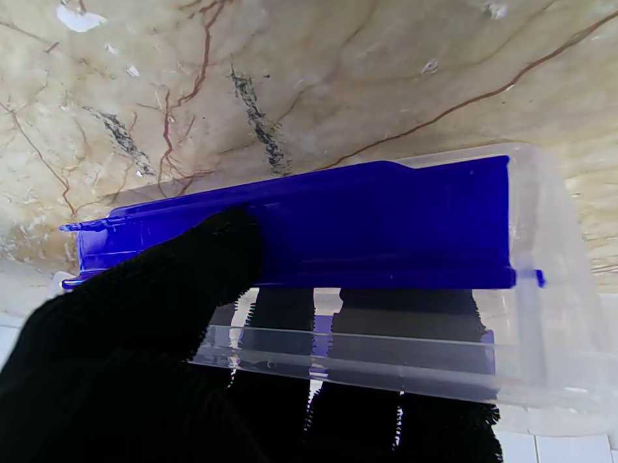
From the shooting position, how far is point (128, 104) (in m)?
0.107

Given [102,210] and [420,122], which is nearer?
[420,122]

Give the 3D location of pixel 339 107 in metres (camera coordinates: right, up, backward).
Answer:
(0.008, 0.034, -0.102)

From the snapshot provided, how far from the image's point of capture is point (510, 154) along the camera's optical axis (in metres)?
0.112

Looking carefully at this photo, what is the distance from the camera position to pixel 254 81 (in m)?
0.096

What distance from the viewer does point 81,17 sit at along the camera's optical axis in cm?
8.2

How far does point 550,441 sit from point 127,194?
1.267 feet

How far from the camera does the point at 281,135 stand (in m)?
0.114

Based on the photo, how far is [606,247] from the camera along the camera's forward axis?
0.506ft

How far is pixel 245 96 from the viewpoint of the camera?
101mm

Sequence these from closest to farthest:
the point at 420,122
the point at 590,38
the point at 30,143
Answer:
the point at 590,38, the point at 420,122, the point at 30,143

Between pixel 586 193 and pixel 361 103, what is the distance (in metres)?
0.081

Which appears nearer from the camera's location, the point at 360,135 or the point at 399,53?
the point at 399,53

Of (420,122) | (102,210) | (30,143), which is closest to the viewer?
(420,122)

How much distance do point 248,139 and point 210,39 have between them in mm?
36

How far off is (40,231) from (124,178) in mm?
120

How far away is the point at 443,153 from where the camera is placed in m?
0.114

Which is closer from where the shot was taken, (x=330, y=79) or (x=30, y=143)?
(x=330, y=79)

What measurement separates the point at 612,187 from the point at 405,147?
0.065 m

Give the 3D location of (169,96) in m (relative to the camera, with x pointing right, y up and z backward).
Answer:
(-0.041, 0.040, -0.103)

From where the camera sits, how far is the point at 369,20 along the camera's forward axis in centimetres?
8.0

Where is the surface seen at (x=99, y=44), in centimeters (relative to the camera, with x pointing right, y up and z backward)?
(-5.5, 4.9, -8.9)
